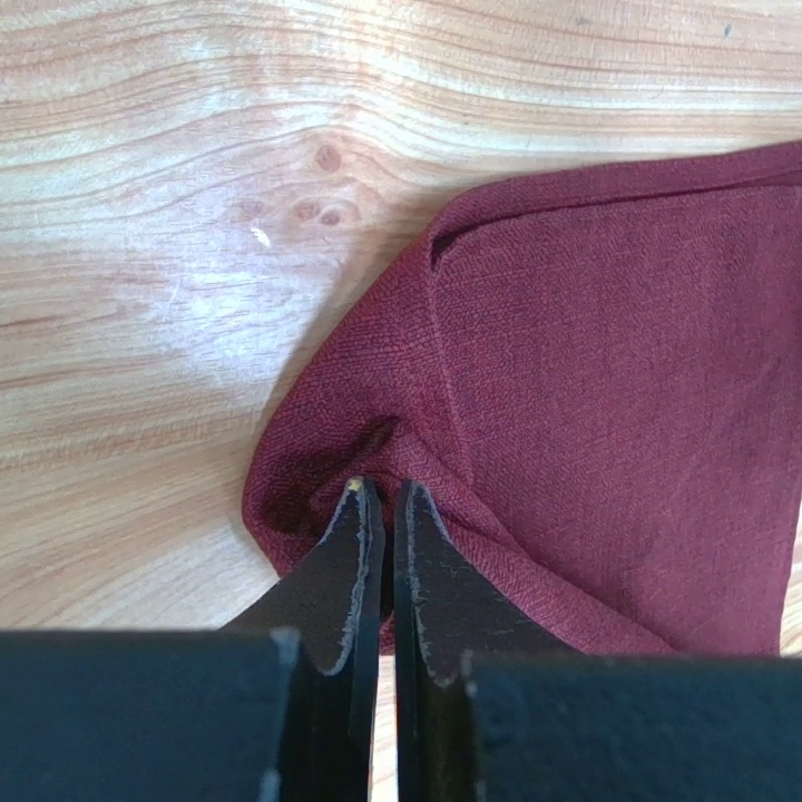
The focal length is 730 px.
can u tell if the napkin seen at (641, 384) is left or right of gripper right
If I'm looking through this camera, how far away is the napkin seen at (641, 384)? Answer in centimetres. No need to be exact. about 21 centimetres
